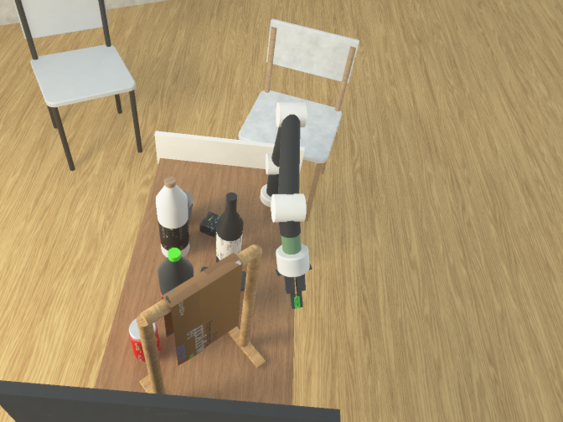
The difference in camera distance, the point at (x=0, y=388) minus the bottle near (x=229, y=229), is -0.64 m.
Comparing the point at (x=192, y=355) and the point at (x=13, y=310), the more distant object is the point at (x=13, y=310).
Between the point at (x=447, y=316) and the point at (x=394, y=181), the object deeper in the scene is the point at (x=394, y=181).
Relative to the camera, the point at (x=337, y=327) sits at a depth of 2.22 m.
